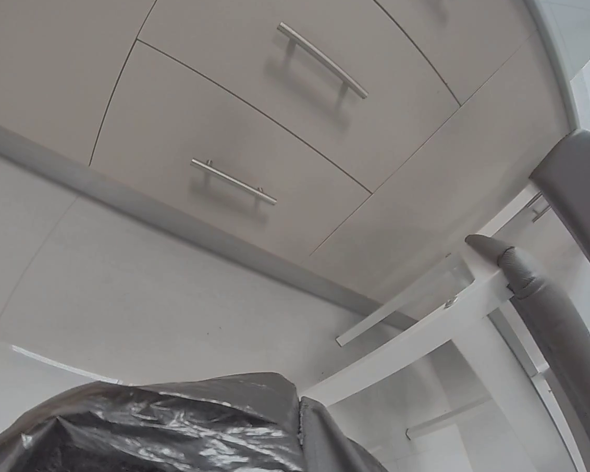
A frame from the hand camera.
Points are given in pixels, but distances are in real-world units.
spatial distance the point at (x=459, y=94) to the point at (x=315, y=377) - 617 millimeters.
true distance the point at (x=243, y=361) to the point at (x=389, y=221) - 401 millimeters.
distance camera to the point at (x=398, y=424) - 587 millimeters.
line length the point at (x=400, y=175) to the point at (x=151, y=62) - 440 millimeters.
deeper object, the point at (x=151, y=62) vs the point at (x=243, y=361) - The point at (x=243, y=361).
